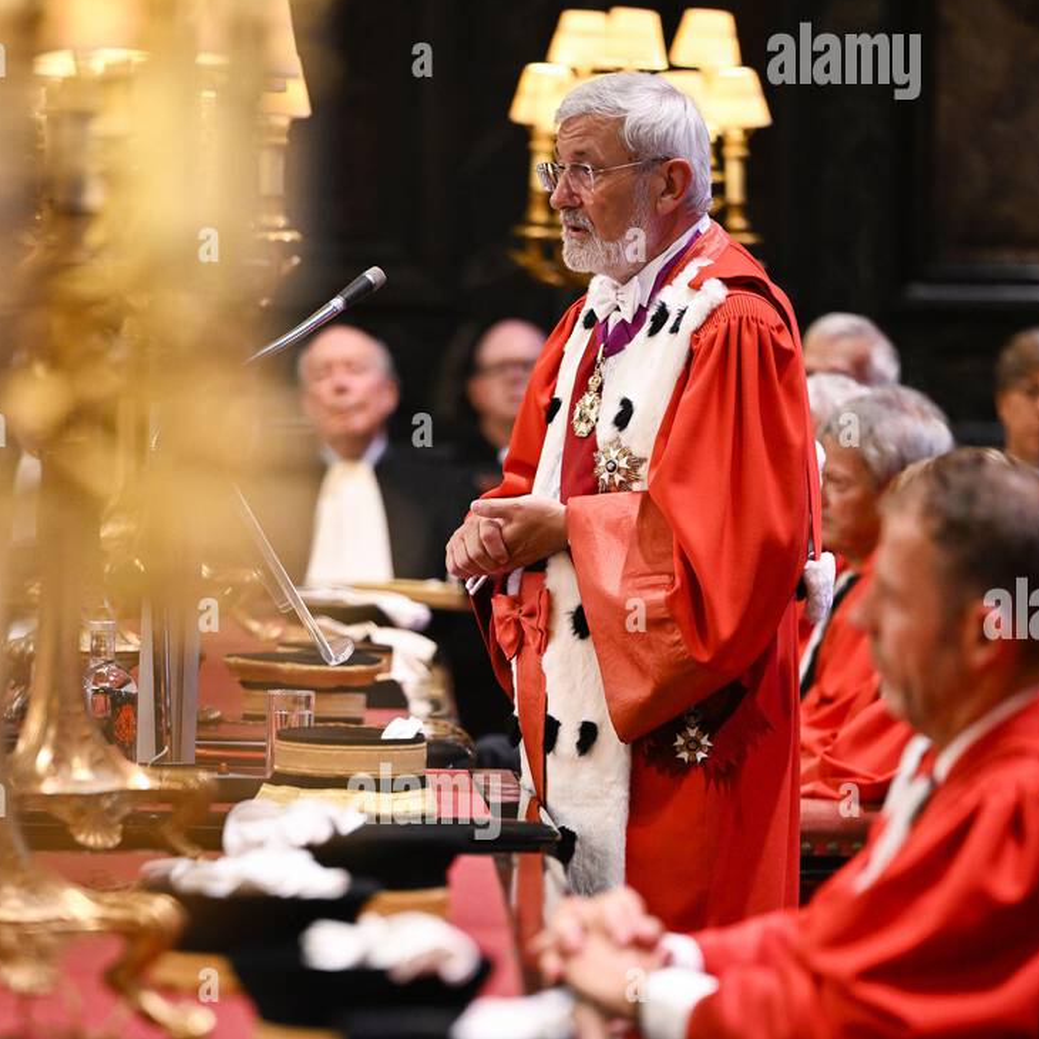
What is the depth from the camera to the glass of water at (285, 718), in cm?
886.7
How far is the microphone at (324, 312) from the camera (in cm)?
884.4
